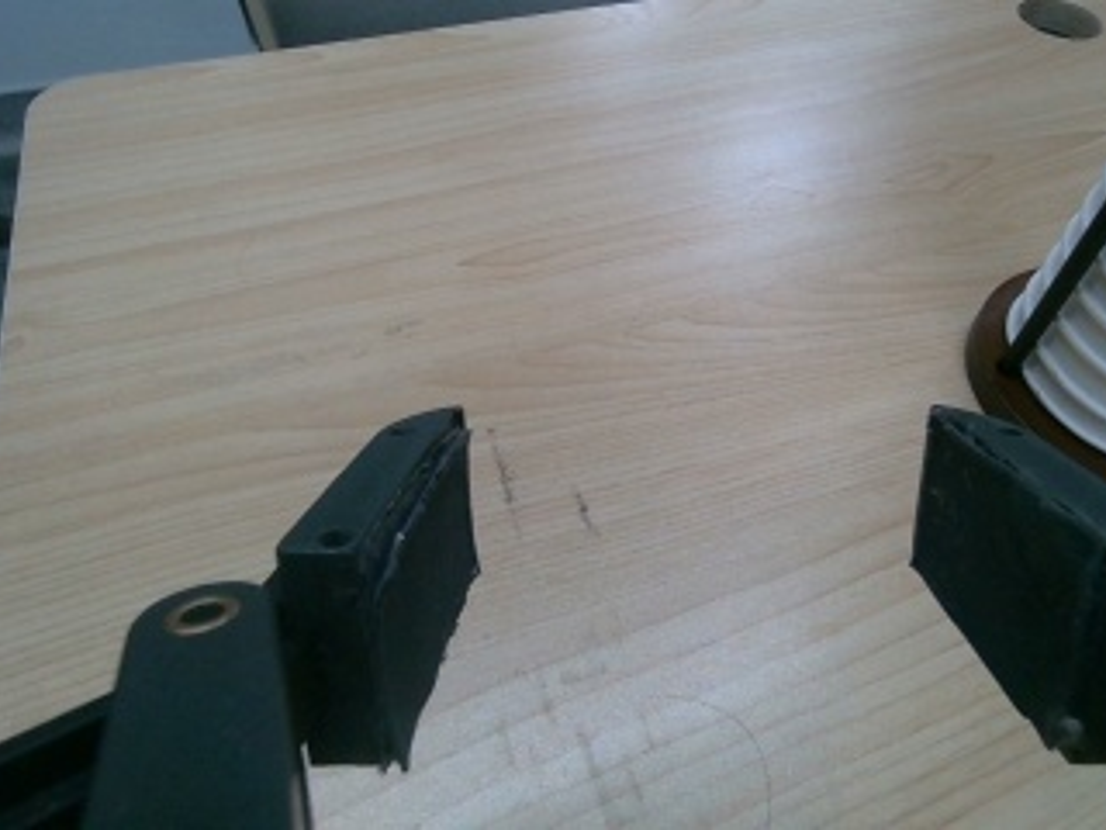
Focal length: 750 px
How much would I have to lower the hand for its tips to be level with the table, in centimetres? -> To bring its tips level with the table, the hand must descend 10.8 centimetres.
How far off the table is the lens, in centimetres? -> The lens's height over the table is 20.2 centimetres.
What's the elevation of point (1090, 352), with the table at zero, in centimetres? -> Relative to the table, the height of point (1090, 352) is 3.9 centimetres.
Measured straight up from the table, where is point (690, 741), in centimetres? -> Relative to the table, the height of point (690, 741) is 0.0 centimetres.
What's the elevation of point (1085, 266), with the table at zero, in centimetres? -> Relative to the table, the height of point (1085, 266) is 6.1 centimetres.
